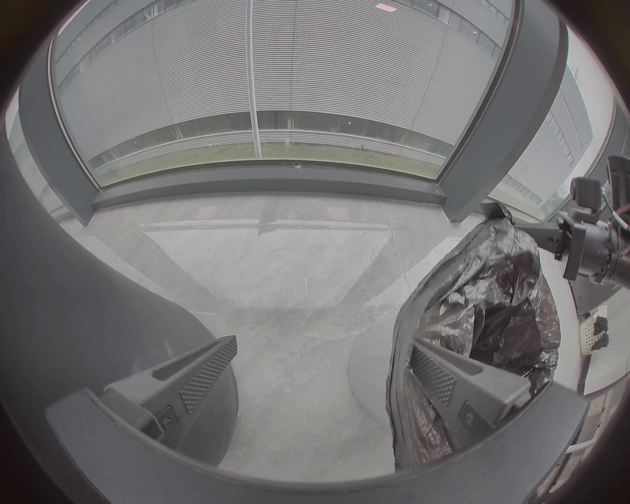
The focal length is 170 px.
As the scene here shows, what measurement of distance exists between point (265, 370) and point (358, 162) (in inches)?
23.26

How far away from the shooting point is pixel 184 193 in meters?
0.435

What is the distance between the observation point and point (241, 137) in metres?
0.401

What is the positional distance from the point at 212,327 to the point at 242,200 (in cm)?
33.7

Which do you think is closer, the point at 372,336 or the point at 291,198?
the point at 372,336

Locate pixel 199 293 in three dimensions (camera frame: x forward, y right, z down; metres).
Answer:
(0.309, -0.240, 0.085)

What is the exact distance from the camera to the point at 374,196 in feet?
1.657

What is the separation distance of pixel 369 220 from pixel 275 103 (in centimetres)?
39.2

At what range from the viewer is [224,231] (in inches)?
15.42

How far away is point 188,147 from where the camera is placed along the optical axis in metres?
0.387

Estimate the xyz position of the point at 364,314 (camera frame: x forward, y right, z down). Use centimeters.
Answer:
(32.4, 9.9, 12.3)

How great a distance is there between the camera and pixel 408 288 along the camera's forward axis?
36.2 cm

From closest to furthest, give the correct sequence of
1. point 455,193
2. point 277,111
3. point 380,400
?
point 380,400 → point 277,111 → point 455,193

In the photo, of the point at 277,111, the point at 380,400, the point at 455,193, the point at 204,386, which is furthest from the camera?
the point at 455,193

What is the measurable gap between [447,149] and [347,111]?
1.192ft

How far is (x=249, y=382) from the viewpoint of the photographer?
24.0 centimetres

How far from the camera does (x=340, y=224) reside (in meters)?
0.435

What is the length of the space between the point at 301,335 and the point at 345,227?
0.904ft

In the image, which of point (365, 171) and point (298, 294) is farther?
point (365, 171)

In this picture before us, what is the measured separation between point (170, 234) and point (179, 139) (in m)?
0.285

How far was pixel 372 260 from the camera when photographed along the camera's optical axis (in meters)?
0.390

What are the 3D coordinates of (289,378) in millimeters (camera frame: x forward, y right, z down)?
(253, -44, 216)
